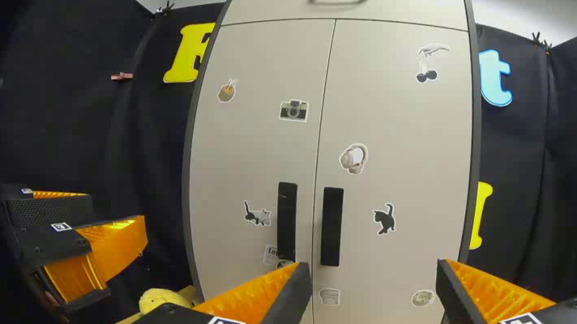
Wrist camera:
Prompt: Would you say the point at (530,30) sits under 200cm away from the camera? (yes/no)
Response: yes

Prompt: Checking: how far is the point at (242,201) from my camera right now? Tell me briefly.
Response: The depth is 44.1cm.

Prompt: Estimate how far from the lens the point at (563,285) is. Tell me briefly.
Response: That's 38.9cm.

